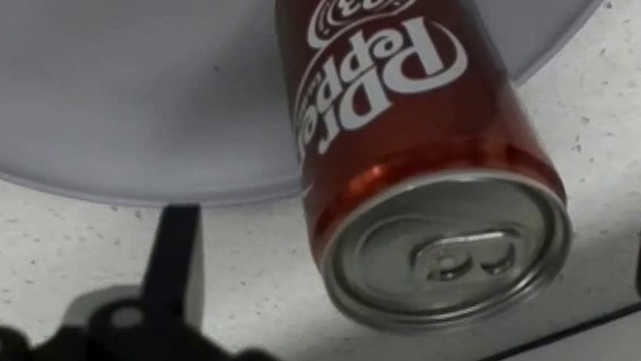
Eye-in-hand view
From where the picture was taken, the spot at (395, 78) is about 18 centimeters away.
Of the spot at (315, 338) and the can at (401, 70), the camera is closer to the can at (401, 70).
The segment joining the spot at (315, 338) and the can at (401, 70) has a length of 22 centimeters.
The vector from the spot at (92, 189) to the spot at (376, 29) has a length of 13 centimeters.
The spot at (437, 154) appears at a camera distance of 17 centimeters.
Looking at the spot at (532, 339) and the spot at (376, 29), what sits nearer the lens is the spot at (376, 29).
